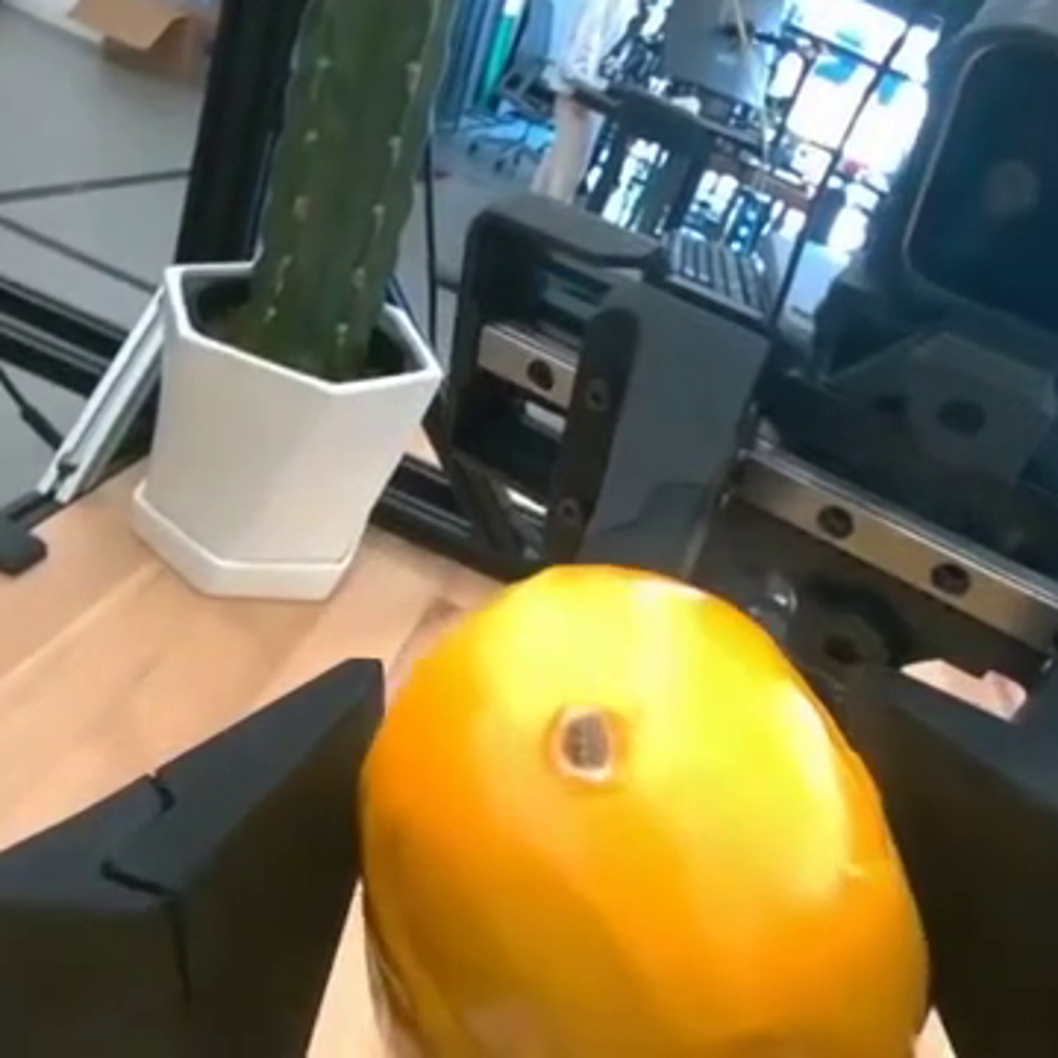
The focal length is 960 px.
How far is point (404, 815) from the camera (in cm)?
7.6
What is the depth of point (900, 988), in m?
0.071
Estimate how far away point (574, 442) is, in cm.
16.5
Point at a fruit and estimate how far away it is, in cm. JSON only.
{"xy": [642, 897], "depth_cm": 6.7}
